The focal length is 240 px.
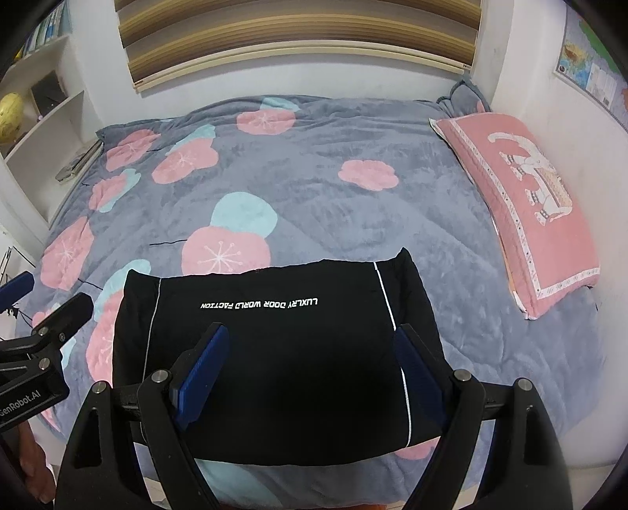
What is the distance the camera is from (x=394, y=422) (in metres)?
0.25

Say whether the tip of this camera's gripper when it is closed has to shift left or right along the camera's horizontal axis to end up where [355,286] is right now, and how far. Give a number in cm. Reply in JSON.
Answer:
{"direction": "right", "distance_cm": 6.3}

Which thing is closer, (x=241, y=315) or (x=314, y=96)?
(x=241, y=315)

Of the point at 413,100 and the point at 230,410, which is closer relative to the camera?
the point at 230,410

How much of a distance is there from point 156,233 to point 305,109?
652 mm

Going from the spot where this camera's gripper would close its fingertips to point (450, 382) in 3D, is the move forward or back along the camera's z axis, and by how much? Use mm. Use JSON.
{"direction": "back", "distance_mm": 60}

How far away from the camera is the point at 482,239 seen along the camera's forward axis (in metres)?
0.48

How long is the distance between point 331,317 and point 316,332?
1.17 inches

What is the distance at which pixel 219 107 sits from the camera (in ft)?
2.51

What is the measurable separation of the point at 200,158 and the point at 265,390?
0.67 metres

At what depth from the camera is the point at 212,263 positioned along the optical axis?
46.4 cm

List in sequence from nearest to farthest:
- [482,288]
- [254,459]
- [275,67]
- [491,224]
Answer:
[254,459] < [482,288] < [491,224] < [275,67]

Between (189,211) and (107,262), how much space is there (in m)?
0.28

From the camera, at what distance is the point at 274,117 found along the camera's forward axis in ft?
2.44

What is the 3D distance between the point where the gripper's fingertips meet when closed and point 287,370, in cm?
19.9

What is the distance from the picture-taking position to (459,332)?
0.37 m

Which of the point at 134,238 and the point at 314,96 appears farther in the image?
the point at 314,96

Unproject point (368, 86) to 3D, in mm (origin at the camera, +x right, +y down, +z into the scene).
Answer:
(222, -688, 756)

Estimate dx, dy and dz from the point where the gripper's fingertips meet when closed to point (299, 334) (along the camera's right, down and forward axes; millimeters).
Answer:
(-19, 66, 188)

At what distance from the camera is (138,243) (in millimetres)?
490

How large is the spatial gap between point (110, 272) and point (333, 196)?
593 mm

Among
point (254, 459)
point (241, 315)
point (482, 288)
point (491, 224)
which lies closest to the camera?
point (254, 459)

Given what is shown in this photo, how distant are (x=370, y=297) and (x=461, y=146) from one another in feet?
2.05

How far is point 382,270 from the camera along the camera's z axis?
371 mm

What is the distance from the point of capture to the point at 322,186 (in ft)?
1.85

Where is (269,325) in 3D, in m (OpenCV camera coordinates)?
(-0.062, 0.094, 0.325)

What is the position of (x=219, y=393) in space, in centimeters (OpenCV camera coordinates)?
(-12.8, 18.4, 27.3)
